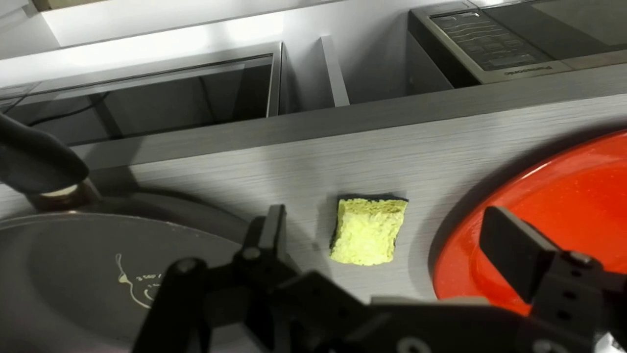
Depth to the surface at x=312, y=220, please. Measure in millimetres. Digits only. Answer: 295
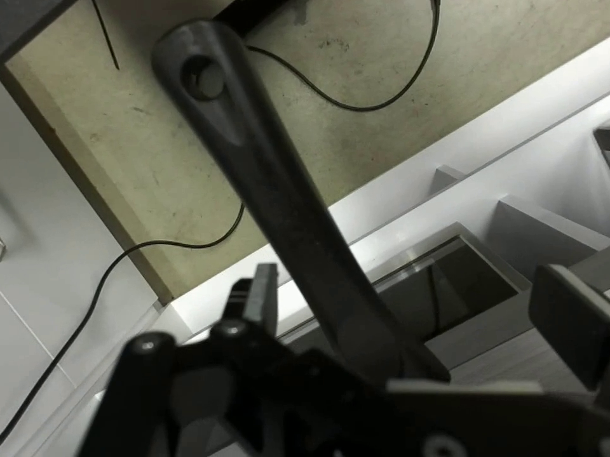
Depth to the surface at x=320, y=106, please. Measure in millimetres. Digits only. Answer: 1156
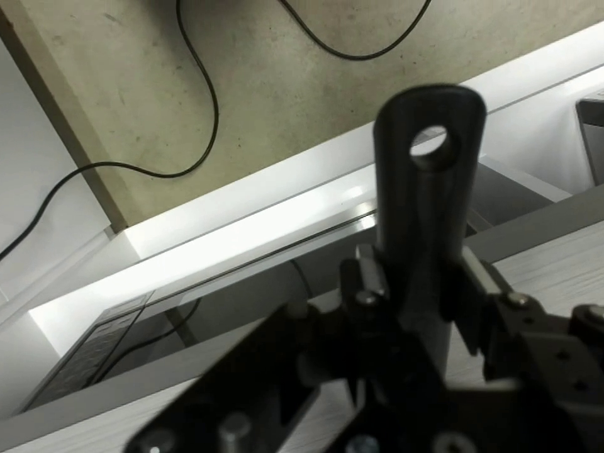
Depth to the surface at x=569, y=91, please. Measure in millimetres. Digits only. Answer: 598
